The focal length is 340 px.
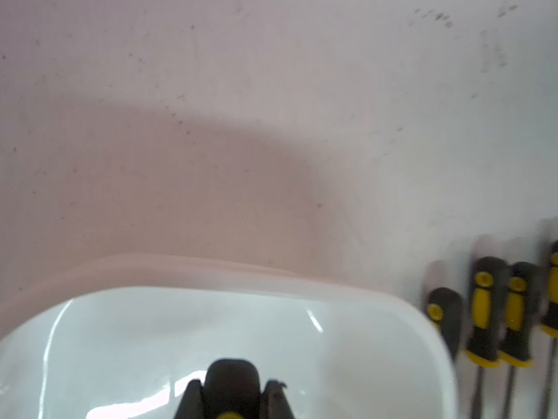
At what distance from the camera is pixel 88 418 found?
0.436ft

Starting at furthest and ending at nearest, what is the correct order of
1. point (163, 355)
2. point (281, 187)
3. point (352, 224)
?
1. point (352, 224)
2. point (281, 187)
3. point (163, 355)

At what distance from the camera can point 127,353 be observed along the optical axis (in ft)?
0.453

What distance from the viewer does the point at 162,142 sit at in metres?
0.141

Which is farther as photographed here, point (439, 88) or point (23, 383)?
point (439, 88)

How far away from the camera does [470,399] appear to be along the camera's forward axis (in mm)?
240

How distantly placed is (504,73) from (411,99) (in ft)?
0.234

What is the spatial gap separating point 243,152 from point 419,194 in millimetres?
108

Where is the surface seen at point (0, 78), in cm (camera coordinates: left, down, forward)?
(10.6, -4.6, 11.3)

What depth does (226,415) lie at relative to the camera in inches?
2.98

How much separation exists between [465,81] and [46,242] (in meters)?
0.233

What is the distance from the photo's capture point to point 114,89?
0.431 feet

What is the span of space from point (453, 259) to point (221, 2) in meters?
0.188

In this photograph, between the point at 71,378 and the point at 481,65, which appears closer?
the point at 71,378

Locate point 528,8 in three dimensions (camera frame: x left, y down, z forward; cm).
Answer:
(-14.8, -11.4, 23.0)

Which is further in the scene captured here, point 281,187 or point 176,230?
point 281,187

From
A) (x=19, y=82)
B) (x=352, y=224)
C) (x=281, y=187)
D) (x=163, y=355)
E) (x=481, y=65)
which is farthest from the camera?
(x=481, y=65)

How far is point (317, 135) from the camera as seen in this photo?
0.572 ft

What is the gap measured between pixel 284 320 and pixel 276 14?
0.454 feet

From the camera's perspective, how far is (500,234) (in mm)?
238

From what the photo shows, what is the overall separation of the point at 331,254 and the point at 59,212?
13.1cm

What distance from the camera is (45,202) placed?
123 mm

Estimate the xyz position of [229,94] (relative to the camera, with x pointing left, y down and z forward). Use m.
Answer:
(0.023, -0.049, 0.153)
